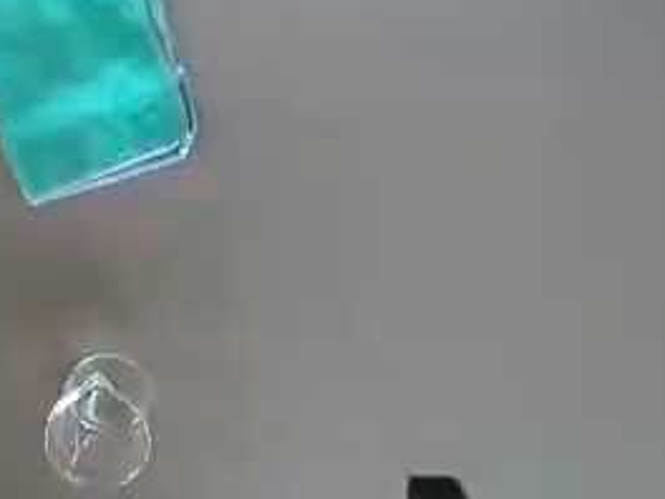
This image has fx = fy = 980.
[request] The green cloth at pixel column 71, row 64 is how far from the camera? I need it in metres. Format: JSON
[reply] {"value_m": 0.545}
[request] Camera distance of pixel column 331, row 283? I need it in metres. Format: JSON
[reply] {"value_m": 0.614}
[request] Is pixel column 149, row 477 at less than 0.3 m from the camera? Format: JSON
[reply] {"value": false}
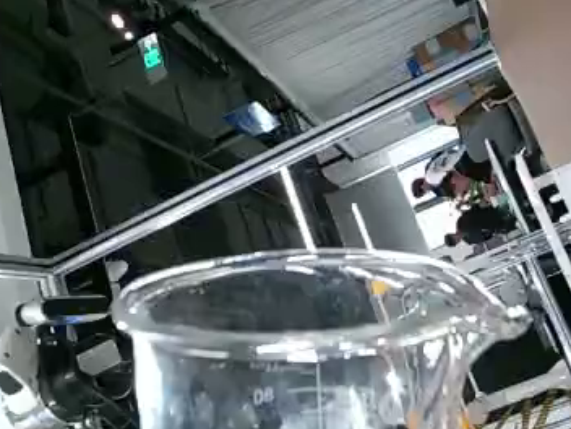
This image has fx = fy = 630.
[request] Pixel column 472, row 73 is how far from the camera? I need it in metres. Format: JSON
[reply] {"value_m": 1.243}
[request] Camera distance of pixel column 352, row 293? I need it in metres. Format: JSON
[reply] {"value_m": 0.133}
[request] Is pixel column 260, row 390 at less than 0.06 m from the camera? Format: JSON
[reply] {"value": false}
